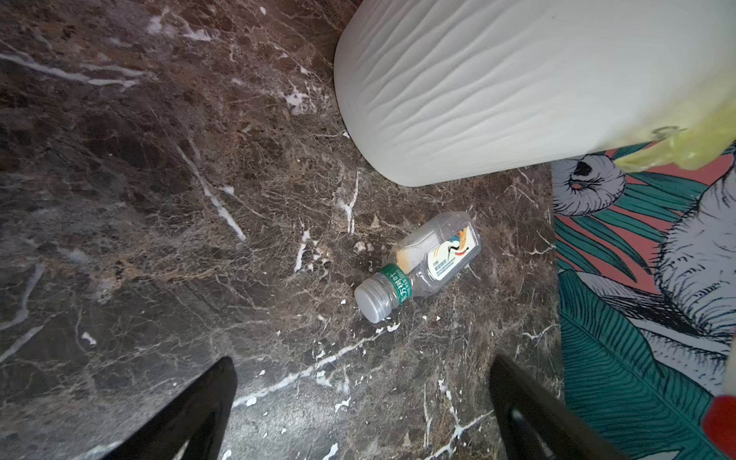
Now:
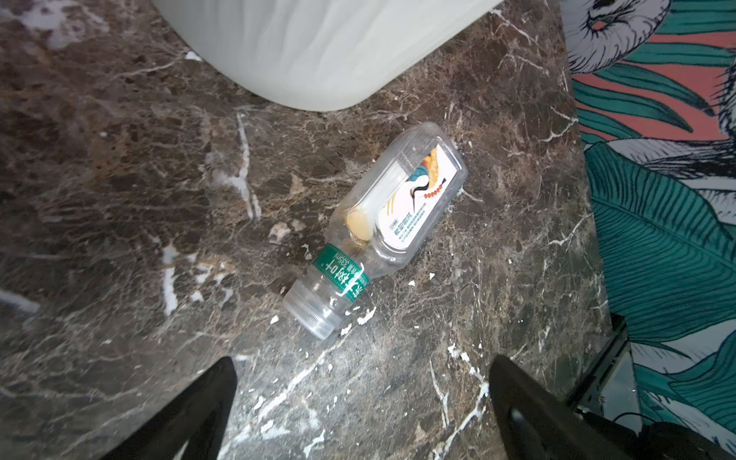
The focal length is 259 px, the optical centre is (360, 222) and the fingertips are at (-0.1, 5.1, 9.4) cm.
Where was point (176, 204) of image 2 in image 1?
[317, 209]
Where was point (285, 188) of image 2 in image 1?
[369, 222]
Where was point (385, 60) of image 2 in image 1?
[442, 166]
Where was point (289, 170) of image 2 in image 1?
[373, 212]
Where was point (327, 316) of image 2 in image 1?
[386, 306]
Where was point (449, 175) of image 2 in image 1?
[471, 246]
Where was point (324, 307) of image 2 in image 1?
[386, 299]
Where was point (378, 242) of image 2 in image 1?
[424, 270]
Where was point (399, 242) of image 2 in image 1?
[436, 275]
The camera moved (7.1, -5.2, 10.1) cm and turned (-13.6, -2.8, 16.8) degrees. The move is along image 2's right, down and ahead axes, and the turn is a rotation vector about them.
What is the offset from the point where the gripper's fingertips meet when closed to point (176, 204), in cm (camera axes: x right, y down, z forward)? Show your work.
In image 1: (317, 209)
Lens distortion: small
With the camera's turn undone = (317, 209) rotated by (13.6, 2.8, -16.8) degrees = (317, 158)
Disparity in x = 317 − 176 = 141 px
Pixels from centre = 317 − 360 = -43 px
Depth = (focal length × move right − pixels from centre × move ahead) / disparity = (259 × 7.1 − (-43) × 10.1) / 141 = (1838.9 − (-434.3)) / 141 = 2273.2 / 141 = 16.1 cm
Right of the camera = (x − centre x) × depth / focal length = (176 − 360) × 16.1 / 259 = -11.4 cm
Down from the camera = (y − centre y) × depth / focal length = (204 − 222) × 16.1 / 259 = -1.1 cm
From the fingertips = (right, down, depth) − fingertips = (-11.4, -1.1, 16.1) − (-0.1, 5.1, 9.4) = (-11.3, -6.2, 6.7) cm
Would the fingertips close on that exact spot? no
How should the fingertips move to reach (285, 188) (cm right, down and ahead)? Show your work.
In image 1: (369, 222)
Lens distortion: small
With the camera's turn undone = (369, 222) rotated by (13.6, 2.8, -16.8) degrees = (372, 156)
Disparity in x = 372 − 285 = 87 px
Pixels from centre = 372 − 360 = 12 px
Depth = (focal length × move right − pixels from centre × move ahead) / disparity = (259 × 7.1 − 12 × 10.1) / 87 = (1838.9 − 121.2) / 87 = 1717.7 / 87 = 19.7 cm
Right of the camera ≈ -5.8 cm
Down from the camera ≈ -2.4 cm
From the fingertips = (right, down, depth) − fingertips = (-5.8, -2.4, 19.7) − (-0.1, 5.1, 9.4) = (-5.7, -7.5, 10.3) cm
Would the fingertips close on that exact spot? no
